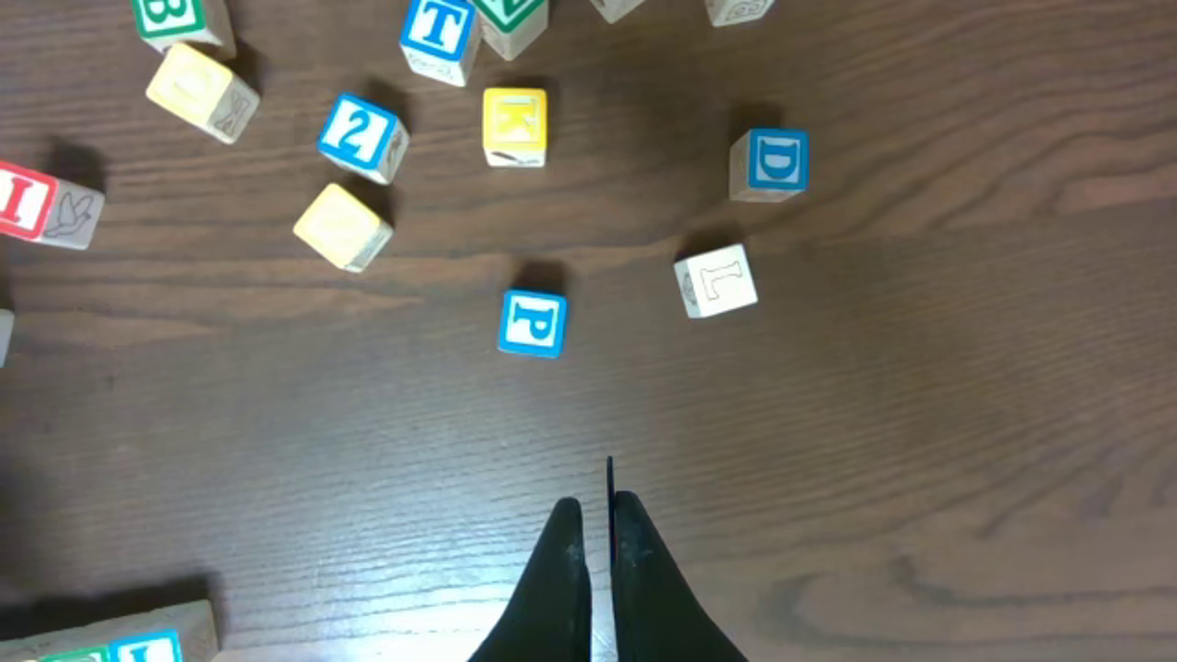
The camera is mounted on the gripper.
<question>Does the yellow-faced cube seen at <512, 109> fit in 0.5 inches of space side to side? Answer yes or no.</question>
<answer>no</answer>
